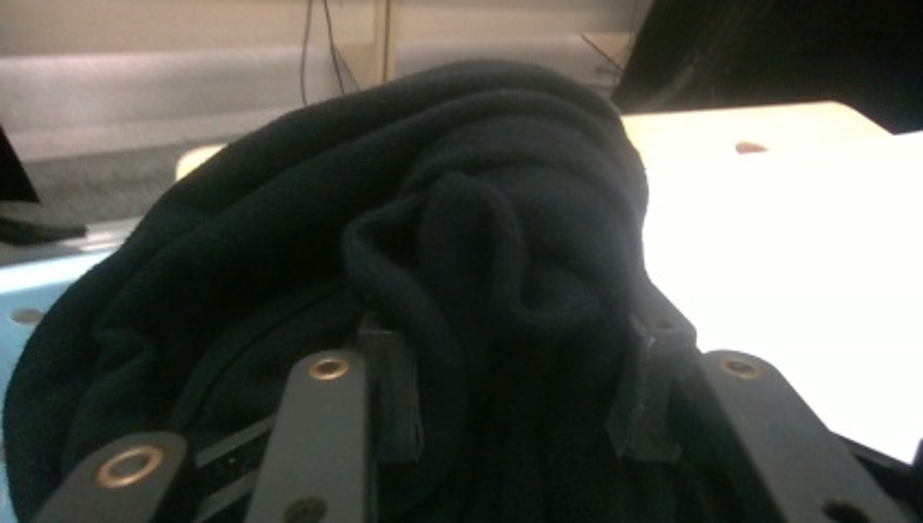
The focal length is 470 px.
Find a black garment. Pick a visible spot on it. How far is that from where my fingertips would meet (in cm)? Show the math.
Where the fingertips would meet: at (501, 293), depth ≈ 11.4 cm
Black garment: at (434, 201), depth ≈ 8.0 cm
Ahead = object depth - fingertip depth = 8.0 - 11.4 = -3.4 cm
Right of the fingertips ≈ -1.4 cm
Down from the fingertips ≈ -1.8 cm
Total distance = √(ahead² + right² + down²) = √((-3.4)² + (-1.4)² + (-1.8)²) = 4.1 cm
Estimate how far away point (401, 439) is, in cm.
8.0
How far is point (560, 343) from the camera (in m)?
0.08
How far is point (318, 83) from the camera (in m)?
1.35
